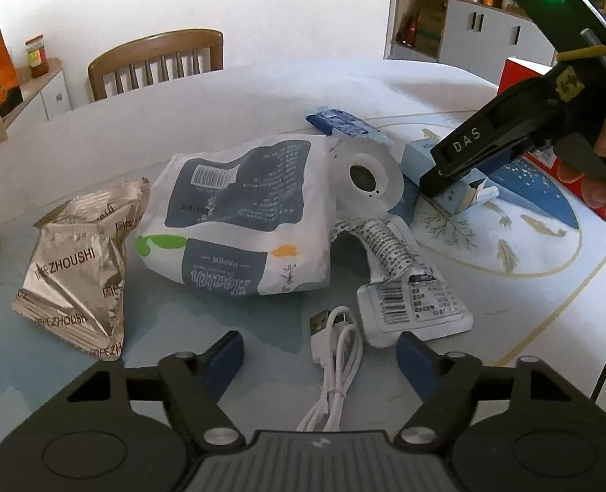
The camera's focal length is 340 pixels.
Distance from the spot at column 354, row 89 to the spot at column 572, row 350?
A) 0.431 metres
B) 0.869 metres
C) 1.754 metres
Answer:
A)
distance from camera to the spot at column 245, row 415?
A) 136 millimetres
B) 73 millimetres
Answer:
A)
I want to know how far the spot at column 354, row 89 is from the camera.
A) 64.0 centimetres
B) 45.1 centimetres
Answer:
B)
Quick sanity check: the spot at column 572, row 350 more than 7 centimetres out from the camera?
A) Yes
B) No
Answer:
A)
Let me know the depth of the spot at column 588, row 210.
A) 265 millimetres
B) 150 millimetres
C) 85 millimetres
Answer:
A)
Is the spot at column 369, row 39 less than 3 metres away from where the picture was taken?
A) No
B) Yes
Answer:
B)
